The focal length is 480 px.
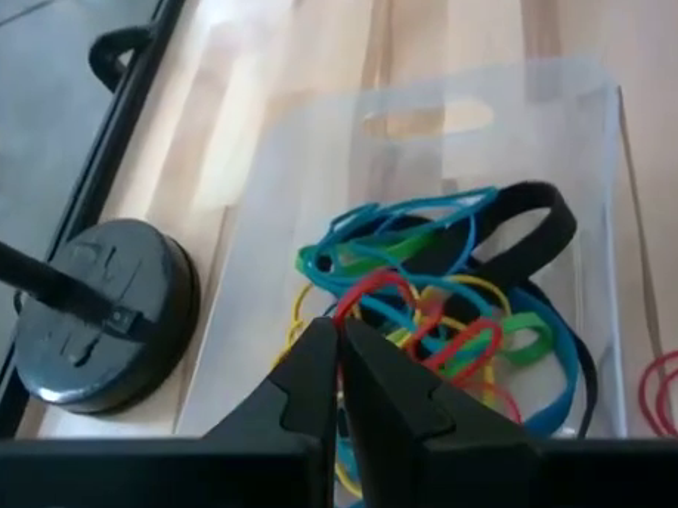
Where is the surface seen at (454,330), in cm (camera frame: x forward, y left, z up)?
(19.5, -4.5, -3.0)

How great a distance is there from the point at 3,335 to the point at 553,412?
207.7 cm

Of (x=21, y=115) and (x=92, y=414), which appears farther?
(x=21, y=115)

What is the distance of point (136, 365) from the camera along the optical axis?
257 mm

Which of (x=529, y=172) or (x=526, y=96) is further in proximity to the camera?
(x=526, y=96)

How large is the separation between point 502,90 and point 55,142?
98.36 inches

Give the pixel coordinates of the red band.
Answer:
[381,278]

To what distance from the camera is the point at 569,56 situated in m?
0.27

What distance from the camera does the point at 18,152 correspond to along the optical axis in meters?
2.33

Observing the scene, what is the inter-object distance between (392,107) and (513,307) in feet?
0.52

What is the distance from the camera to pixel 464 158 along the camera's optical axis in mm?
270

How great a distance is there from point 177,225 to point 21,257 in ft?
0.33

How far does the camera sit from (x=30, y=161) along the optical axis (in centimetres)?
224.6

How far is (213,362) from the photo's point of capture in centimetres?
27.0

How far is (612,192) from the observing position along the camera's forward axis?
9.10 inches

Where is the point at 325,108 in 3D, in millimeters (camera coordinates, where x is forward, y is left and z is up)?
(330, 10, 100)

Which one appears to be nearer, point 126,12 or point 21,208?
point 21,208

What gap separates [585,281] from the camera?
21.7 cm
